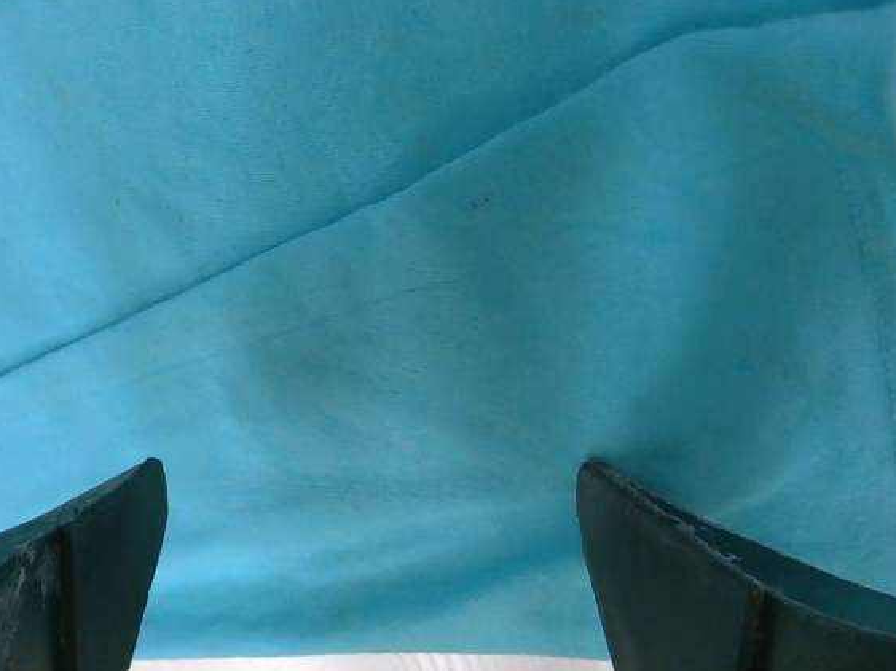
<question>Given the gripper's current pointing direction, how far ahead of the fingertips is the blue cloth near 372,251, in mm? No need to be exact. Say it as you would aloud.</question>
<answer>thirty millimetres</answer>
